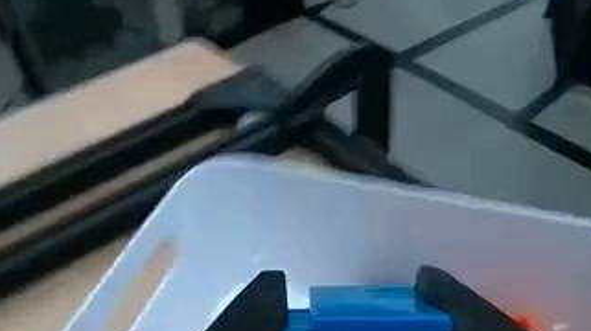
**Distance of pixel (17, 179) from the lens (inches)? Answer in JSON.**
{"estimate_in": 14.9}

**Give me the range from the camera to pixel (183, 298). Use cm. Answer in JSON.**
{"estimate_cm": 27.7}

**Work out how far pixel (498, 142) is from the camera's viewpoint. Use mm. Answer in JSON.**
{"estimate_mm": 1733}

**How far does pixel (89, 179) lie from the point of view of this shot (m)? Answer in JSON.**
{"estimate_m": 0.385}

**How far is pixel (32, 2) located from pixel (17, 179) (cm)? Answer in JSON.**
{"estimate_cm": 157.0}

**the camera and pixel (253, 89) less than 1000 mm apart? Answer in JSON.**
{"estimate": true}

